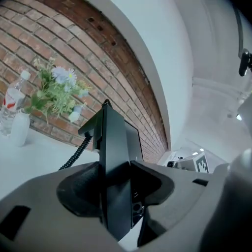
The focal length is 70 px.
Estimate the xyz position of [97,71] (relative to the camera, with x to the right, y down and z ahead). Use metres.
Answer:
(-0.140, -0.287, 0.320)

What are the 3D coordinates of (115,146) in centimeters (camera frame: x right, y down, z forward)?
(-1.5, 3.2, 10.9)

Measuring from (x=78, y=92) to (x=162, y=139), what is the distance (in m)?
1.66

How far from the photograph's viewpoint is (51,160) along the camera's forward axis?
0.629ft

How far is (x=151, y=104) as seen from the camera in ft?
2.44

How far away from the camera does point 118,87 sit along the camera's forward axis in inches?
17.11

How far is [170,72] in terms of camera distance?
0.51 metres

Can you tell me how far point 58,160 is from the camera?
0.724 feet

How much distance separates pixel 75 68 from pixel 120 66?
0.27 metres

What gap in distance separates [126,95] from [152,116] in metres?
0.46

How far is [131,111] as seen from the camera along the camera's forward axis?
59.2 centimetres

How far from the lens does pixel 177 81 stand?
682mm

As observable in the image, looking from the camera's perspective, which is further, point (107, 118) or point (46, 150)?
point (46, 150)

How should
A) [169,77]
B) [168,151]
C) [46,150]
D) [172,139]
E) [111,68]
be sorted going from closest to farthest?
1. [46,150]
2. [111,68]
3. [169,77]
4. [172,139]
5. [168,151]

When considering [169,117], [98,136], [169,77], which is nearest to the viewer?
[98,136]

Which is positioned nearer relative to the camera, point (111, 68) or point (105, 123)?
point (105, 123)

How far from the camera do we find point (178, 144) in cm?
250.6

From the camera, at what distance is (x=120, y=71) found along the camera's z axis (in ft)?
1.32

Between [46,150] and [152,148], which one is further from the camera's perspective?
[152,148]

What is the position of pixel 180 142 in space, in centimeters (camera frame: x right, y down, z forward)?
(199.9, 61.7, 249.1)

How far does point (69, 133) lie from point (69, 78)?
323mm

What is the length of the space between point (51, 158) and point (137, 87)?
2.189 feet

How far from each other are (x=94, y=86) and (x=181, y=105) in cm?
134.9
